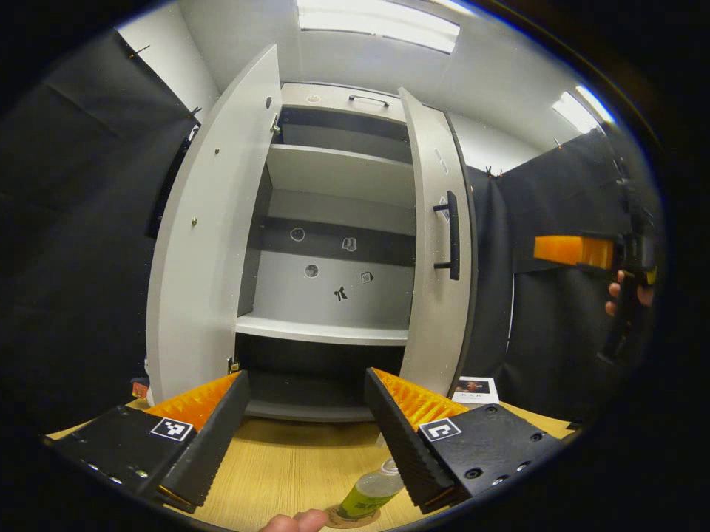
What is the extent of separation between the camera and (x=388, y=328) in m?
0.584

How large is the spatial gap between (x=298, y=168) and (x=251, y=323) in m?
0.430

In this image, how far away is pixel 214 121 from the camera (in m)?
0.149

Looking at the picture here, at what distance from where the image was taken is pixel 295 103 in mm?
456

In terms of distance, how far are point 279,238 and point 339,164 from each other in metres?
0.290

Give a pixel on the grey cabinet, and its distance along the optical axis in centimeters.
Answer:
(339,171), 54.6 centimeters

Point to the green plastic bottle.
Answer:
[370,493]

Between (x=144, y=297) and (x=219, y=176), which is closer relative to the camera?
(x=219, y=176)

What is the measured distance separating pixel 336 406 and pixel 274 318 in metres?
0.327

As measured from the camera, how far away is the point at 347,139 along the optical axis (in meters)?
0.595

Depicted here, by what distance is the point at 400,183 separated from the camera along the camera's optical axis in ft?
1.917

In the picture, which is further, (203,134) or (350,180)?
(350,180)

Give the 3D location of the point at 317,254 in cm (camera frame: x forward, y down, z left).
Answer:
(66.0, -3.7, 10.5)

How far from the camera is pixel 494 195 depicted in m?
0.961

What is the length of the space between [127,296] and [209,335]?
703 mm

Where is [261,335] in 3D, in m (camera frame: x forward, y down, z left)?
(0.355, 0.132, 0.152)

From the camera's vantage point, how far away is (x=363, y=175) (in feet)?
1.844

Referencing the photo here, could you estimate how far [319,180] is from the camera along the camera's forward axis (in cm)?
59.9

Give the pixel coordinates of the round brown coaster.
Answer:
(354, 519)

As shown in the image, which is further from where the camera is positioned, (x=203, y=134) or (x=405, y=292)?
(x=405, y=292)
